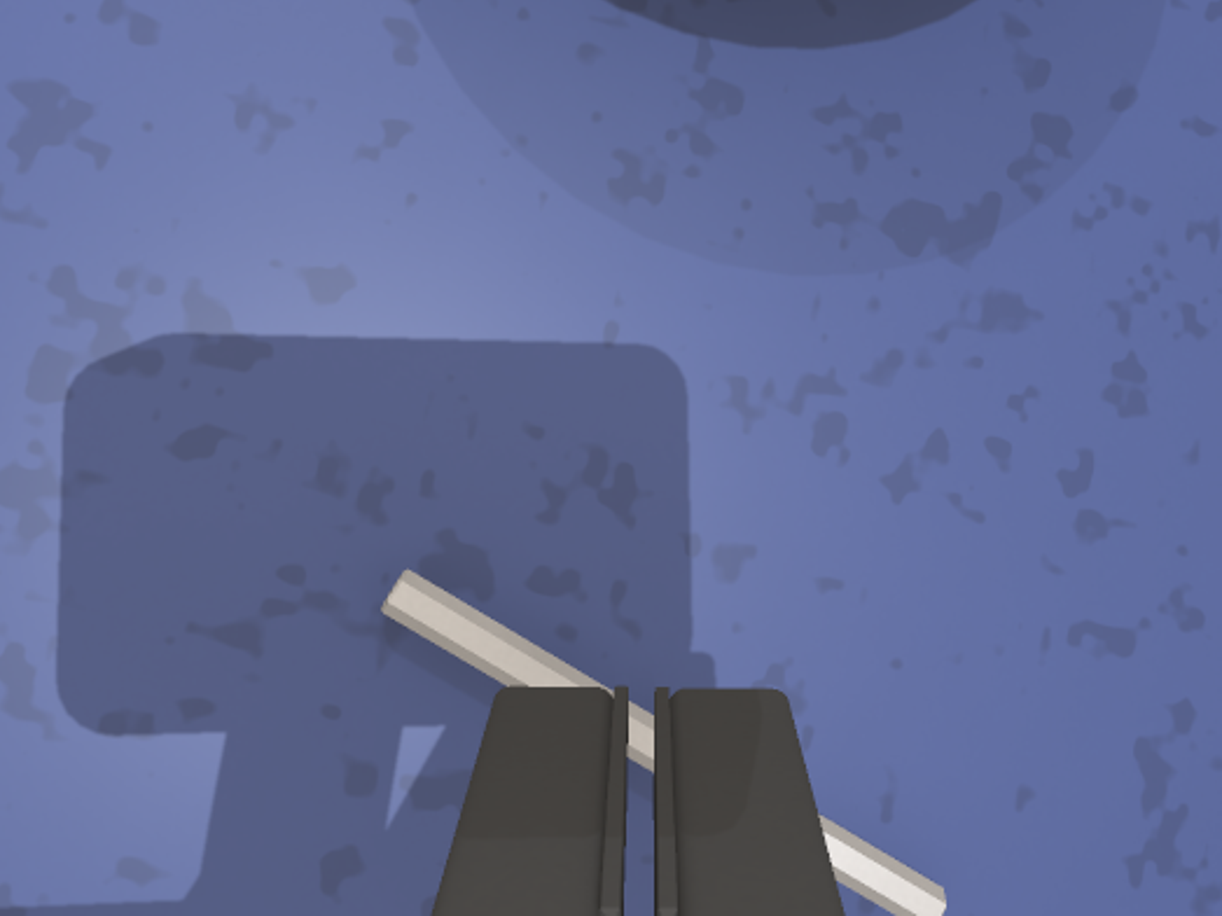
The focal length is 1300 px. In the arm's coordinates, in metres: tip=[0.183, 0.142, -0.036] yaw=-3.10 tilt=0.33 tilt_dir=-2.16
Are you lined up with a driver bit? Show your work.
Driver bit: pixel (545, 669)
Where the gripper would land: (593, 698)
Error right in the picture ≈ -0.005 m
Error up in the picture ≈ 0.002 m
Picture right, in the arm's axes = (cos(yaw), sin(yaw)) = (cos(-3.10), sin(-3.10)) = (-0.999, -0.042)
Picture up, in the arm's axes = (-sin(yaw), cos(yaw)) = (0.042, -0.999)
Move = error right × picture right + error up × picture up = -0.005 × (-0.999, -0.042) + 0.002 × (0.042, -0.999) = (0.005, -0.002) m
New position = tip + move = (0.183, 0.142) + (0.005, -0.002) = (0.188, 0.140) m
Distance to move = √(0.005² + (-0.002)²) = 0.005 m
Lined up (within 0.02 m)? 0.005 < 0.02, so yes
